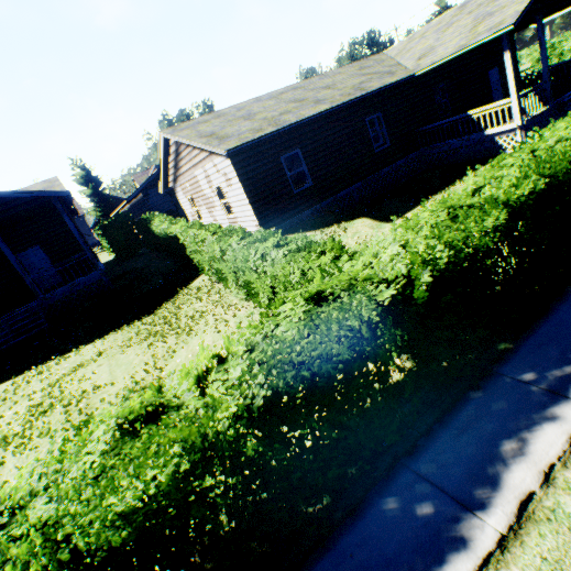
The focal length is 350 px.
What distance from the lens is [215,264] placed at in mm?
12051

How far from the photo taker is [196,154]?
16.0 m

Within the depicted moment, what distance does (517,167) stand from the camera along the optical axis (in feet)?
19.8

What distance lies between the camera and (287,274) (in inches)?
295

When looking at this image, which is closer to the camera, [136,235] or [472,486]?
[472,486]

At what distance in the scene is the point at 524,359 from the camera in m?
4.58

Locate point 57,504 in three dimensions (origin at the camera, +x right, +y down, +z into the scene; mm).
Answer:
(-1755, 1687, 2778)

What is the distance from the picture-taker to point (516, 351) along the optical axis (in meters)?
4.75

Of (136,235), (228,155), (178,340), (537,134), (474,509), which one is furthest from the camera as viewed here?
(136,235)

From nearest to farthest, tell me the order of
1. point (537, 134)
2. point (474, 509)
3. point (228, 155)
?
point (474, 509), point (537, 134), point (228, 155)

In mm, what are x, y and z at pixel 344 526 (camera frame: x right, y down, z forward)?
(619, 2488, 3642)

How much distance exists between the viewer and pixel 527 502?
3.15 metres

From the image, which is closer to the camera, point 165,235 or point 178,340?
point 178,340

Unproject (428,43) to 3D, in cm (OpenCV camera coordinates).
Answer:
(708, -1198, 1713)

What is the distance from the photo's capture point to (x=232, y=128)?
47.2ft

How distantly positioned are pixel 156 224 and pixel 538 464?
19.8 metres

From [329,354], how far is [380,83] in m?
15.7

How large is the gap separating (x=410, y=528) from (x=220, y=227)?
37.5 ft

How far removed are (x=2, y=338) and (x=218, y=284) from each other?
9122mm

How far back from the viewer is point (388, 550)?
327cm

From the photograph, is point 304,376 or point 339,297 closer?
point 304,376

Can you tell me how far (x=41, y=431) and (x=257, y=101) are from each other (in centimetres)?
1659

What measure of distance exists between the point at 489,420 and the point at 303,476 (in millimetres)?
2233
